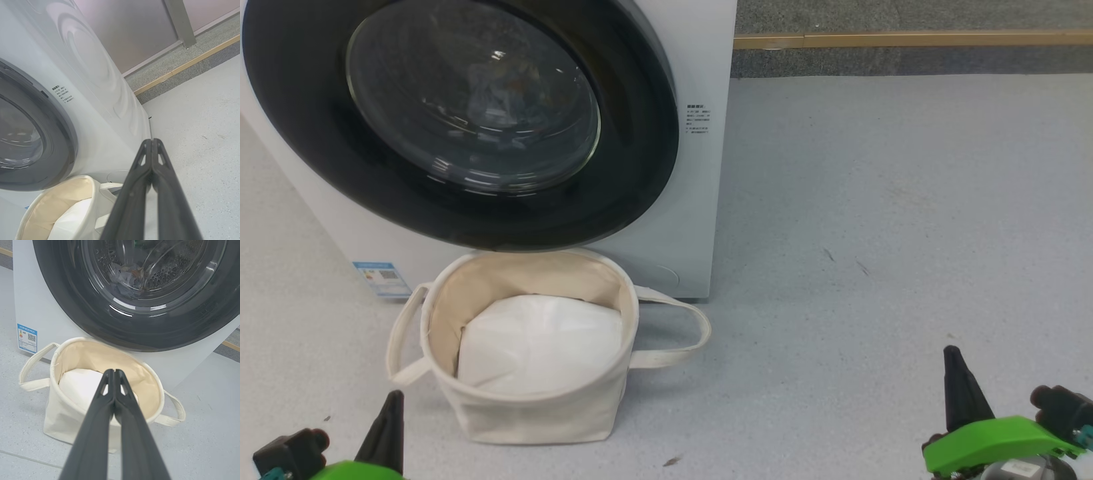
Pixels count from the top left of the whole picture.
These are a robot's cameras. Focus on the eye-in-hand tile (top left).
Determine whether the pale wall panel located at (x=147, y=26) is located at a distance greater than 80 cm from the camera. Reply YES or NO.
YES.

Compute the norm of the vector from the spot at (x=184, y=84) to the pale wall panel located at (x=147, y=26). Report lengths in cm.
Approx. 49.8 cm.

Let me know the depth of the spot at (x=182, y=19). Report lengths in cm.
Approx. 101.0 cm.

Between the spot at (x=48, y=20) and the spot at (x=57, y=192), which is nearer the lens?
The spot at (x=48, y=20).

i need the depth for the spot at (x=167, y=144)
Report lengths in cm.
Approx. 71.7 cm.

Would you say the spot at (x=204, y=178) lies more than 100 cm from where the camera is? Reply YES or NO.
NO.

